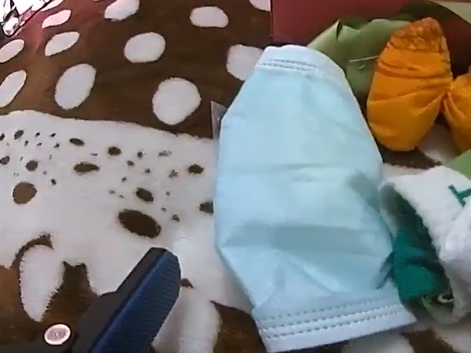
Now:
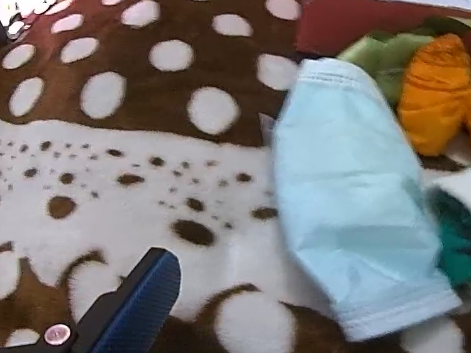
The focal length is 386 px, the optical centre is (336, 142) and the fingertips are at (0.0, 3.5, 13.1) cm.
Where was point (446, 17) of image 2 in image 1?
[427, 1]
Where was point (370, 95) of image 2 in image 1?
[333, 83]
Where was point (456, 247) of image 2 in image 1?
[408, 258]
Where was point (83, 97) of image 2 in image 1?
[58, 88]
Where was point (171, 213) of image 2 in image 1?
[120, 202]
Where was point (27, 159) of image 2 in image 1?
[3, 147]
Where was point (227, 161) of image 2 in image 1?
[182, 151]
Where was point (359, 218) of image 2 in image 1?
[297, 215]
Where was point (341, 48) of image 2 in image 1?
[313, 36]
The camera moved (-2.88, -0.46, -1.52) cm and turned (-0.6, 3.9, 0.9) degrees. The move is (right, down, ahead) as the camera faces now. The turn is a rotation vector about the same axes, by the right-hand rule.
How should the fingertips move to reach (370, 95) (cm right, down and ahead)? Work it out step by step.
Same point in image 1: (333, 83)
Lens distortion: small
Without the rotation = (333, 83) rotated by (0.6, -3.9, -0.9) degrees = (306, 79)
Disparity in x = 306 - 370 = -64 px
Pixels from centre = 306 - 336 = -30 px
Depth = (focal length · move right - pixels from centre · move ahead) / disparity = (386 · (-2.88) - (-30) · (-1.52)) / (-64) = (-1111.68 - 45.6) / (-64) = -1157.28 / (-64) = 18.1 cm
Right of the camera = (x - centre x) · depth / focal length = (370 - 336) · 18.1 / 386 = 1.6 cm
Down from the camera = (y - centre y) · depth / focal length = (95 - 142) · 18.1 / 386 = -2.2 cm
Offset = (right, down, depth) - fingertips = (1.6, -2.2, 18.1) - (0.0, 3.5, 13.1) = (1.6, -5.7, 5.0) cm
Between the fingers? no
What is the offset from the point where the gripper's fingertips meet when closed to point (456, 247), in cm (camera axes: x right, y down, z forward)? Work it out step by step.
Same point in image 1: (408, 258)
Lens distortion: noticeable, but triangulation still works here
Without the rotation = (408, 258) rotated by (0.6, -3.9, -0.9) degrees = (383, 252)
Disparity in x = 383 - 456 = -73 px
Pixels from centre = 383 - 336 = 47 px
Depth = (focal length · move right - pixels from centre · move ahead) / disparity = (386 · (-2.88) - 47 · (-1.52)) / (-73) = (-1111.68 - (-71.44)) / (-73) = -1040.24 / (-73) = 14.2 cm
Right of the camera ≈ 4.7 cm
Down from the camera ≈ 4.1 cm
Offset = (right, down, depth) - fingertips = (4.7, 4.1, 14.2) - (0.0, 3.5, 13.1) = (4.7, 0.6, 1.1) cm
Between the fingers? maybe
